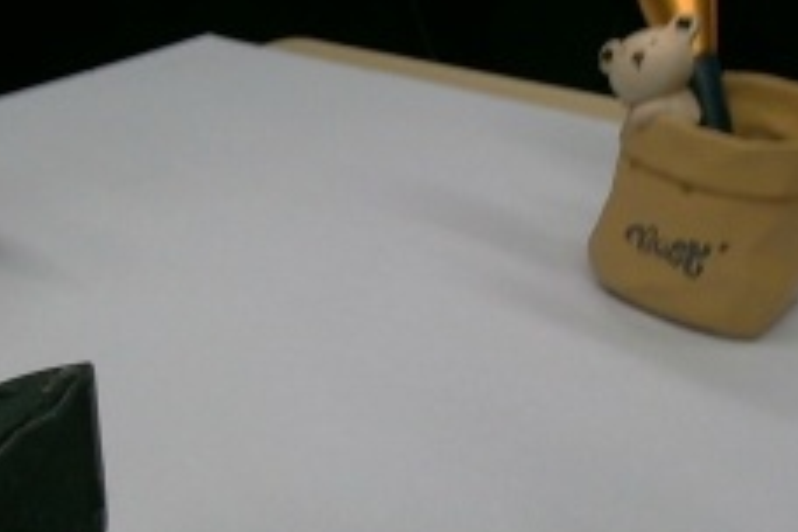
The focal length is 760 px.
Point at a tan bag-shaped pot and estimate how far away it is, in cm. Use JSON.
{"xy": [708, 232], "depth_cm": 26.1}
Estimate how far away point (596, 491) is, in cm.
22.4
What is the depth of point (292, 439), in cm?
25.1
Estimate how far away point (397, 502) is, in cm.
22.6
